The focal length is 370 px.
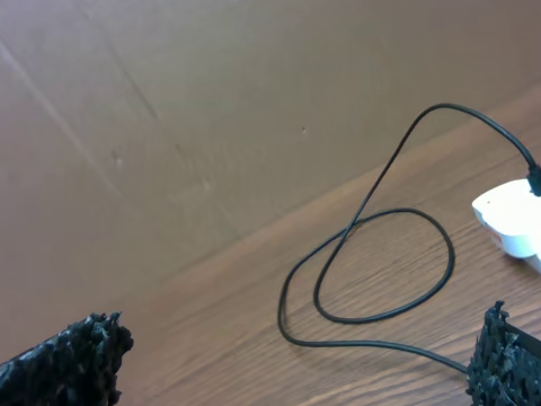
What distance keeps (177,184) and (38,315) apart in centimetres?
40.6

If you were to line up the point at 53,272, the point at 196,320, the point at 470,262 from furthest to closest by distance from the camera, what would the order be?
1. the point at 53,272
2. the point at 196,320
3. the point at 470,262

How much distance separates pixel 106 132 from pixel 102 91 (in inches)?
2.49

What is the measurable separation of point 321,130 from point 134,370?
1.428ft

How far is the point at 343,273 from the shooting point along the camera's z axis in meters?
0.42

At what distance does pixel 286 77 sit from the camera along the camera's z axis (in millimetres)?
561

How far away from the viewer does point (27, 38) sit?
563 mm

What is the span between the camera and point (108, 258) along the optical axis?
69.9 cm

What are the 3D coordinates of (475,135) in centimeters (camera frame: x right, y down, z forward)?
(30.1, -9.9, 51.2)

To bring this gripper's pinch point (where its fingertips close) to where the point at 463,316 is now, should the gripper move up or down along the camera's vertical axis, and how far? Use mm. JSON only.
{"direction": "down", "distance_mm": 57}

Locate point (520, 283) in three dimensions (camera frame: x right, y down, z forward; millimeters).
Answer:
(202, 65, 278)

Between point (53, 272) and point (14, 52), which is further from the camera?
point (53, 272)

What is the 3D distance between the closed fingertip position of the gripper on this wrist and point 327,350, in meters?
0.27

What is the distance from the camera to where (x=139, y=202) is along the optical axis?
652 mm

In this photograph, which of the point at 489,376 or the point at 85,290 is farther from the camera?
the point at 85,290

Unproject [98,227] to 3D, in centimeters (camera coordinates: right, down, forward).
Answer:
(-30.3, 4.3, 67.5)

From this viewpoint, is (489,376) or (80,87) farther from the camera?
(80,87)

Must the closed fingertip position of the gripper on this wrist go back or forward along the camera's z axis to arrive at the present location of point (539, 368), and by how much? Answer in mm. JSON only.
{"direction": "back", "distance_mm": 28}

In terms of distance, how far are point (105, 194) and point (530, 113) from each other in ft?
2.21

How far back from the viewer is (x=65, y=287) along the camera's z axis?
726 millimetres

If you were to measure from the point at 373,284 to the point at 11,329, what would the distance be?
29.77 inches

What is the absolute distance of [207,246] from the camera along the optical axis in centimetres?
67.8

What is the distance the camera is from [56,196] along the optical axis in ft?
2.15

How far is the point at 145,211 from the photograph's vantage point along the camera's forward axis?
658 millimetres

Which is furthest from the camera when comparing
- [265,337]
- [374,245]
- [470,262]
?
[374,245]

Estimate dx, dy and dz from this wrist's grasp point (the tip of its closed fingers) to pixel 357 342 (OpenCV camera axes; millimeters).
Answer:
(67, 85, 213)

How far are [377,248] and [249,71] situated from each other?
1.080ft
